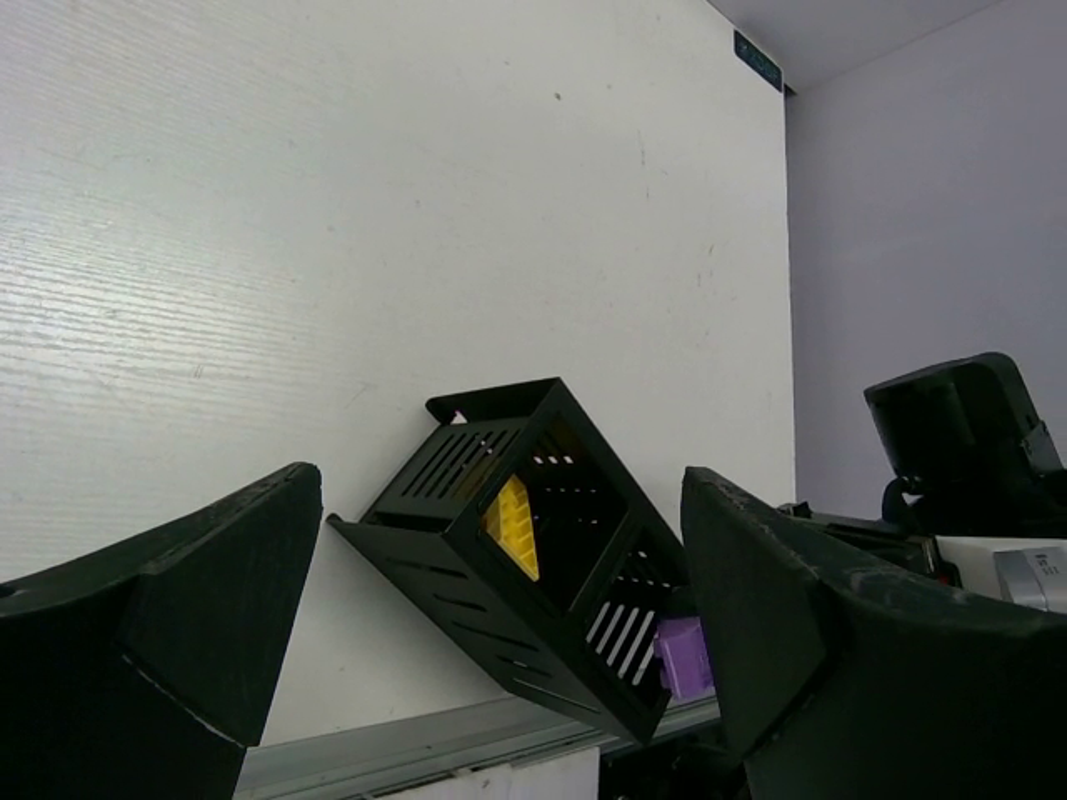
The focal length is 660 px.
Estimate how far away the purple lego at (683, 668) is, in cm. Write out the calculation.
Physical size: about 4.2 cm
Edges: (673, 620), (690, 696)
Apparent size = sqrt((690 - 673)^2 + (696 - 620)^2) = 78 px
Depth = focal length * physical size / apparent size = 660 * 4.2 / 78 = 35.5 cm
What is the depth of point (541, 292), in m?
0.521
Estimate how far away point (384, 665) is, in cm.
40.8
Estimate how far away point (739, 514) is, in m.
0.111
